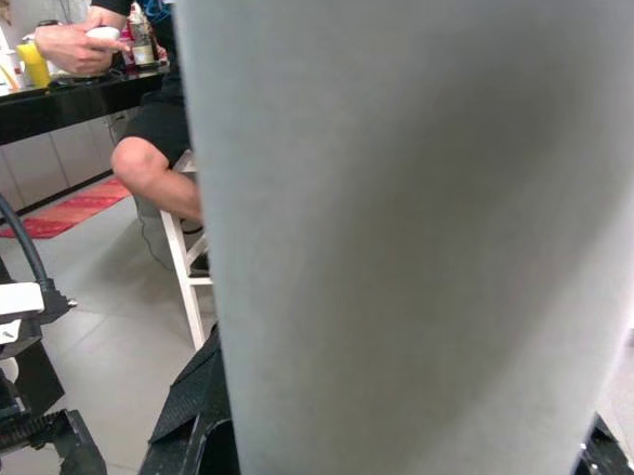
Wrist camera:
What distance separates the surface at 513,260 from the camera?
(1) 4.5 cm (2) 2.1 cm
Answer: (1) 4.5 cm
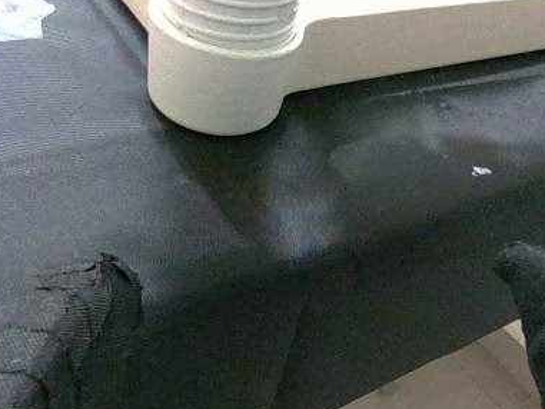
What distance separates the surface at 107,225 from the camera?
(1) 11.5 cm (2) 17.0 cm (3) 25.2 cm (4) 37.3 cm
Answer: (2) 17.0 cm
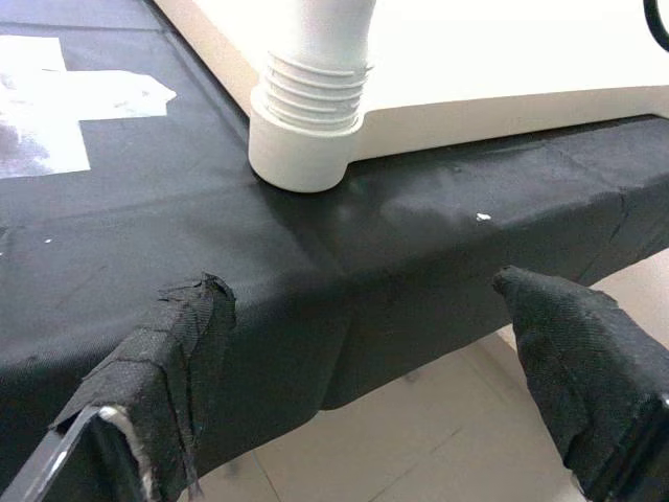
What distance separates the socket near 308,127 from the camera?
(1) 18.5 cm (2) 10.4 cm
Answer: (1) 18.5 cm
